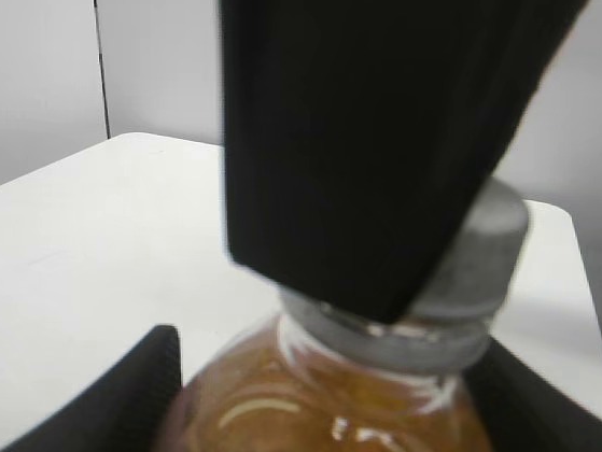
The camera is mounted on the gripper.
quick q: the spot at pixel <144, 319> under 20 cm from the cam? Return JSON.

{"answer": false}

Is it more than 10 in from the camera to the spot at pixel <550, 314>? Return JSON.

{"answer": true}

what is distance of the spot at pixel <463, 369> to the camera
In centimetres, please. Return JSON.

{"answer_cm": 10.8}

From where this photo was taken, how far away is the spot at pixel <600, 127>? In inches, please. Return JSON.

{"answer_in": 22.6}

